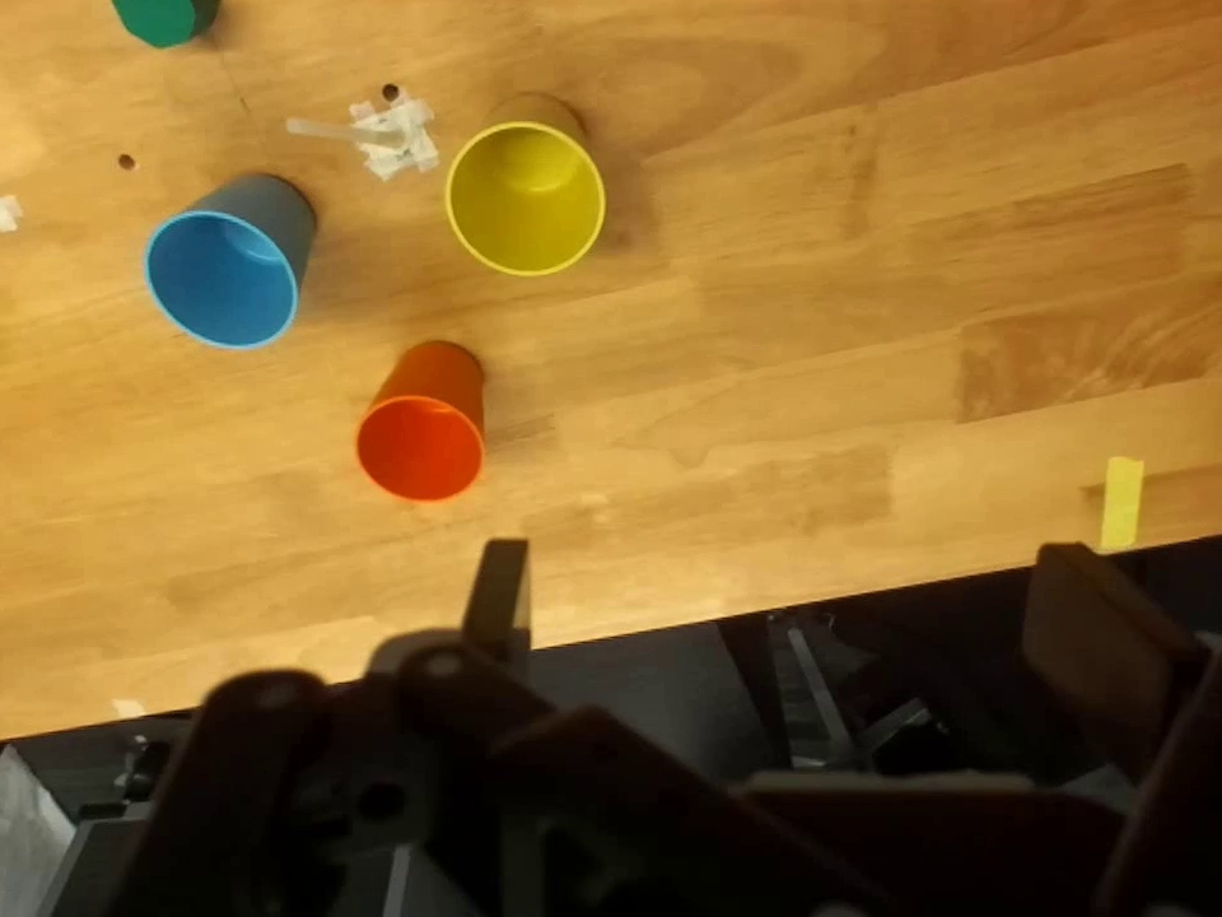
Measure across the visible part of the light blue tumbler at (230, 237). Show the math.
Physical span ~ 9.3 cm
Endpoints: (206, 342), (245, 176)
Span in the image = sqrt((245 - 206)**2 + (342 - 176)**2) = 171 px
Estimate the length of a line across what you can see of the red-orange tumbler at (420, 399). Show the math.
Physical span ~ 9.7 cm
Endpoints: (420, 344), (420, 501)
Span in the image = 501 - 344 = 157 px
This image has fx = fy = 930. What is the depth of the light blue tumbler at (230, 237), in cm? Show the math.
Depth = focal length * physical span / span in the image = 930 * 9.3 / 171 = 50.6 cm
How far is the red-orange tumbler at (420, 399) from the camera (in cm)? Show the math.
Depth = focal length * physical span / span in the image = 930 * 9.7 / 157 = 57.5 cm
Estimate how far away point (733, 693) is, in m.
1.19
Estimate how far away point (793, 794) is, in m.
0.09
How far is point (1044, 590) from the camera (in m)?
0.16
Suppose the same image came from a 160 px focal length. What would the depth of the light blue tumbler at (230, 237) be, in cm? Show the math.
Depth = focal length * physical span / span in the image = 160 * 9.3 / 171 = 8.7 cm
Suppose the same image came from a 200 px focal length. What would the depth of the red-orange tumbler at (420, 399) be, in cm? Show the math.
Depth = focal length * physical span / span in the image = 200 * 9.7 / 157 = 12.4 cm
